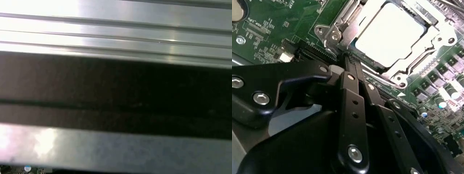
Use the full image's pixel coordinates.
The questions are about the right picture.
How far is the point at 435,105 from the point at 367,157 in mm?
159

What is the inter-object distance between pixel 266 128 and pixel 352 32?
10.0cm

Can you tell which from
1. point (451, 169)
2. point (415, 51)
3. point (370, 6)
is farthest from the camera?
point (415, 51)

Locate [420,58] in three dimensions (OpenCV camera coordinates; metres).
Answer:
(0.062, -0.025, 0.162)

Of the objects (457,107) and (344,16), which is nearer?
(344,16)

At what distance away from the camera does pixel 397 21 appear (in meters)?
0.14

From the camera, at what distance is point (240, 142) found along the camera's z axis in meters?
0.06

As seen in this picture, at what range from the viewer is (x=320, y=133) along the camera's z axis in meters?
0.08

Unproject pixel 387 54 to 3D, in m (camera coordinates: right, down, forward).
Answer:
(0.033, -0.028, 0.156)

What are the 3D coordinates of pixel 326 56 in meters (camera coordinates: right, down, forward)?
(-0.019, -0.028, 0.164)

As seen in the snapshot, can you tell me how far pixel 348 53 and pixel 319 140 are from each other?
3.78 inches

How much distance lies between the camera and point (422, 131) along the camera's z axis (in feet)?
0.36

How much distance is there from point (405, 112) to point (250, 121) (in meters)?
0.09

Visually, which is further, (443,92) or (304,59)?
(443,92)

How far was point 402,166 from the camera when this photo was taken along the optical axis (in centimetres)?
7.1

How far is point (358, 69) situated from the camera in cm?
14.3

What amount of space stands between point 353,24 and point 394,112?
0.239ft

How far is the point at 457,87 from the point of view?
0.19m

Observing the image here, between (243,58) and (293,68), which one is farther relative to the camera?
(243,58)

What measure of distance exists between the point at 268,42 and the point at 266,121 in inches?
4.09

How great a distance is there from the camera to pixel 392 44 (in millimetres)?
150

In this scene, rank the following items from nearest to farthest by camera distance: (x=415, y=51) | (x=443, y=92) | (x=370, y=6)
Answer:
(x=370, y=6) < (x=415, y=51) < (x=443, y=92)

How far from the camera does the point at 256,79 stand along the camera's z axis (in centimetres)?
7.9
